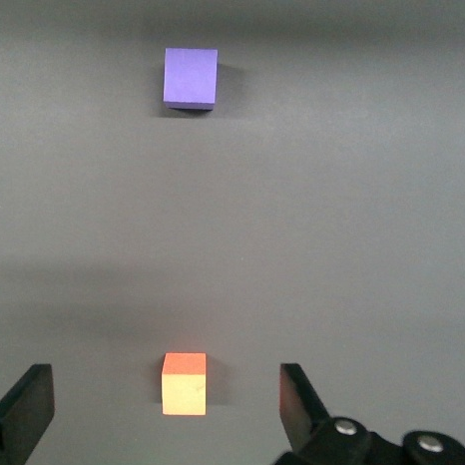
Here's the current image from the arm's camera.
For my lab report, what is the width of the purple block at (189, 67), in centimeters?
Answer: 5.9 cm
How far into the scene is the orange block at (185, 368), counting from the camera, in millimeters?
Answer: 537 mm
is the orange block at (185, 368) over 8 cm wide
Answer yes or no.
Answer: no
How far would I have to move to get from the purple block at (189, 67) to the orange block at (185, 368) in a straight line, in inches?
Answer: 15.3 in
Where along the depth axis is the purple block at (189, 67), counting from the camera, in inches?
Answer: 17.6 in
